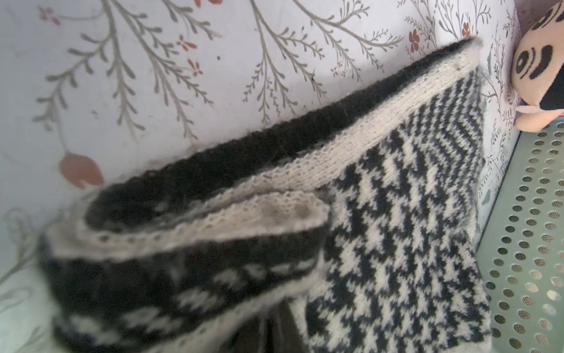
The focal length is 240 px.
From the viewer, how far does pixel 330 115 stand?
12.0 cm

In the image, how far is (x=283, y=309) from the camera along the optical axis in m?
0.08

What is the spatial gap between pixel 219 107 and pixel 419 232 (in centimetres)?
16.8

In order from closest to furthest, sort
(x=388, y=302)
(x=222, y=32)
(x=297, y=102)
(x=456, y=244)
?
(x=222, y=32)
(x=297, y=102)
(x=388, y=302)
(x=456, y=244)

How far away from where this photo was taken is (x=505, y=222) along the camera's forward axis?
0.989 feet

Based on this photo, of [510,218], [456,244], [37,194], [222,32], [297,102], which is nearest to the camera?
[37,194]

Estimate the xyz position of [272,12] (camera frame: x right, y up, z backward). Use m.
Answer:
(-0.004, 0.067, -0.099)

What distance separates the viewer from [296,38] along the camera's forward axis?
10.8 cm

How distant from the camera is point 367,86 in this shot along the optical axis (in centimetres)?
13.9

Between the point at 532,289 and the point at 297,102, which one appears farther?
the point at 532,289

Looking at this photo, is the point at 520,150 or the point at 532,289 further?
the point at 520,150

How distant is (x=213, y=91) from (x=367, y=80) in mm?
95

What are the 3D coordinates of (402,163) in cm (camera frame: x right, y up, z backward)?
(7.8, 0.8, -15.6)

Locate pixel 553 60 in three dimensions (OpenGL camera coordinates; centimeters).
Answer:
(26.8, 10.7, -23.9)

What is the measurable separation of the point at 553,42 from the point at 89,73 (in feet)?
1.25

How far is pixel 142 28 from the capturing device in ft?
0.24

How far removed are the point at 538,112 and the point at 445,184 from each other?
0.701 ft

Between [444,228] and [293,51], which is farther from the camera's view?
[444,228]

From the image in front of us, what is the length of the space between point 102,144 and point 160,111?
0.02 meters

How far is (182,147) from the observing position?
0.09m

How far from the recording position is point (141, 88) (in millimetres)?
75

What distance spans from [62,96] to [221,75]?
49mm

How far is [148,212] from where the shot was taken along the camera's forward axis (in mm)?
76
